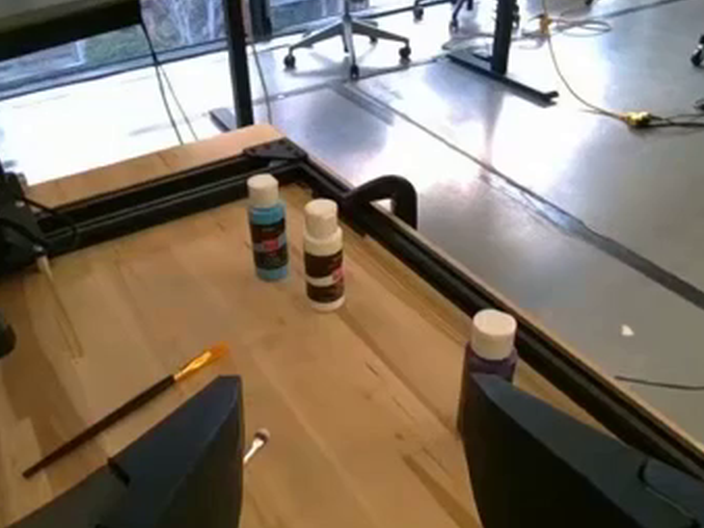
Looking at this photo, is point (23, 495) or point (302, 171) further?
point (302, 171)

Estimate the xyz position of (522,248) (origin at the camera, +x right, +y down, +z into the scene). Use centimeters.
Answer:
(54.3, -4.9, 221.9)

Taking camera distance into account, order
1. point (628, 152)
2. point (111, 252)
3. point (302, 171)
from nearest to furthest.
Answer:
point (111, 252), point (302, 171), point (628, 152)

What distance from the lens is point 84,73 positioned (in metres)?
3.561

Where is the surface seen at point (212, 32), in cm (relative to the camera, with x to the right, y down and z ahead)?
(-77.4, -127.8, 368.7)

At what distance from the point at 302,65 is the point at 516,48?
1178 mm

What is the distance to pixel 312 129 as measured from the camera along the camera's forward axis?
119.46 inches

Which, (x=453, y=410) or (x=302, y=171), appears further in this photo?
(x=302, y=171)

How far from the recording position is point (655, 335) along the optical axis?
1.865 metres

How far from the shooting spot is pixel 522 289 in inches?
80.31

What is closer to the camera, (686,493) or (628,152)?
(686,493)

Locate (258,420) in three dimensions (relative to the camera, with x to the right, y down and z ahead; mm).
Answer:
(-71, 118, 498)

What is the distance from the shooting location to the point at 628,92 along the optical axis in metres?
3.266

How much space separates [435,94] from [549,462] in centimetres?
338.0

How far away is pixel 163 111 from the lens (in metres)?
3.194

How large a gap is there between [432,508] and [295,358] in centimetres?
17.3

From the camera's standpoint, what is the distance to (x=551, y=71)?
11.559ft

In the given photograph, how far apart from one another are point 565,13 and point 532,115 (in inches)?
62.36

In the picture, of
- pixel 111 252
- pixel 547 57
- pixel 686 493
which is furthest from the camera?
pixel 547 57

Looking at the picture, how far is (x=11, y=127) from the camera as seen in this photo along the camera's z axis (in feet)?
10.091

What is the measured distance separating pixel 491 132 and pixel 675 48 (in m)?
1.498

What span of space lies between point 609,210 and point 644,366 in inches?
31.18

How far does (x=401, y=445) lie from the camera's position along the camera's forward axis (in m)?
0.480
